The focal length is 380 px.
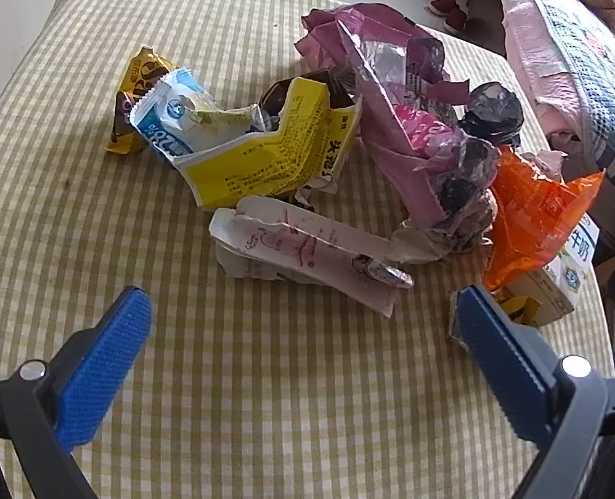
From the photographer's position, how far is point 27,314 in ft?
0.533

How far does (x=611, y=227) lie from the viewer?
48.7cm

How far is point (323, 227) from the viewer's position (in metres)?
0.200

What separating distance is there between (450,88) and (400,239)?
5.00 inches

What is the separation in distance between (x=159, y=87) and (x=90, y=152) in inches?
2.53

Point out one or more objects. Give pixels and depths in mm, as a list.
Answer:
- pink foil bag [381,91]: 194 mm
- orange bag [529,215]: 227 mm
- checked tablecloth [246,411]: 181 mm
- blue-white wrapper [172,116]: 195 mm
- torn white-pink wrapper [302,251]: 190 mm
- yellow carton [271,159]: 187 mm

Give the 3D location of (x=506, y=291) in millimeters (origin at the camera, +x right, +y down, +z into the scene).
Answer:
(147, 36, 255)

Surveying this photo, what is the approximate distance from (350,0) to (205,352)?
1429 mm

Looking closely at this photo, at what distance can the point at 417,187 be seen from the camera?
17.0 centimetres

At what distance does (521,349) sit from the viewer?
0.255 feet

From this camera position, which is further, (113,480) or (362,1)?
(362,1)

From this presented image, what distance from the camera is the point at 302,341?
0.206 m

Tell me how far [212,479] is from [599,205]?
617 mm

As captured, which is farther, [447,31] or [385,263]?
[447,31]

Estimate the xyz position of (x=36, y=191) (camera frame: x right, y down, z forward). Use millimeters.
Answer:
(-166, -28, 187)

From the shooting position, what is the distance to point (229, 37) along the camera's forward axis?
28.5 centimetres

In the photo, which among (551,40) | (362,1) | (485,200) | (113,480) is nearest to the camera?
(113,480)

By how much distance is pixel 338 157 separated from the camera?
19.8 centimetres
